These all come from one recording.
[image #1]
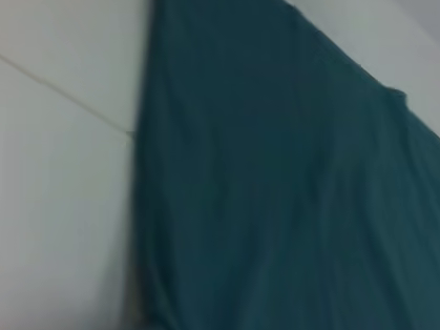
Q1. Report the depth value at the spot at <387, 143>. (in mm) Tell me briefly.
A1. That's 680 millimeters.

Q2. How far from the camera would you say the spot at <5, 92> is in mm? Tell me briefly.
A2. Depth: 325 millimeters.

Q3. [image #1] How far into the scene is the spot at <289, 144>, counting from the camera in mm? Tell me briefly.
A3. I'd estimate 526 millimeters.

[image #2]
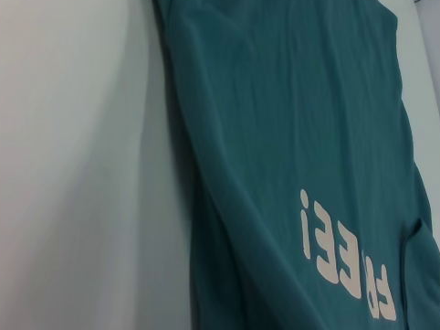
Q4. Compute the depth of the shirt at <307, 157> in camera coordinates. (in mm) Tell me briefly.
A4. It's 406 millimeters away.

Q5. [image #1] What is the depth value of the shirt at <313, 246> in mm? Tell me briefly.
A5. Close to 473 millimeters.

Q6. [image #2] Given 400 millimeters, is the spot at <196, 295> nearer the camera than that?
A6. yes

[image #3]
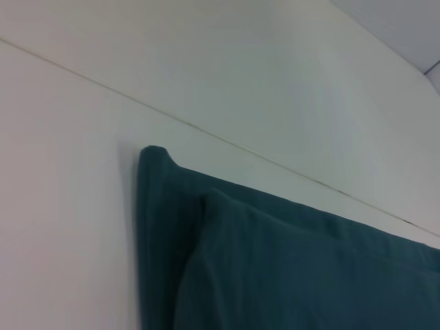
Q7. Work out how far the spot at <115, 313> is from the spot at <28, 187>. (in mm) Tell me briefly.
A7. Best guess: 77 millimeters.

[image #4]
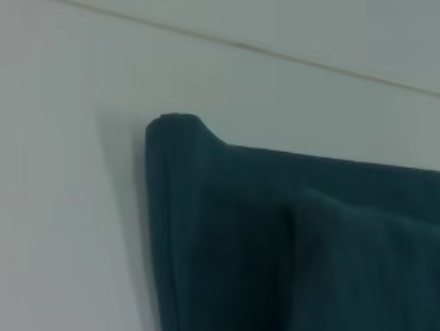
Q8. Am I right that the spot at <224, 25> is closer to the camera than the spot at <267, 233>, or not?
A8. no

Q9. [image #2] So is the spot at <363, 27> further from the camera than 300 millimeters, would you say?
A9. yes

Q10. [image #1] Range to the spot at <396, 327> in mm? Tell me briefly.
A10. Looks like 501 millimeters.

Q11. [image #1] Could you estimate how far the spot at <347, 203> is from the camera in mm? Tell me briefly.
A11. Around 550 millimeters.

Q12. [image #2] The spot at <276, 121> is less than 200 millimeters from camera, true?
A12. no

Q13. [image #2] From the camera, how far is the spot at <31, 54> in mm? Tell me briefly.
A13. Close to 204 millimeters.

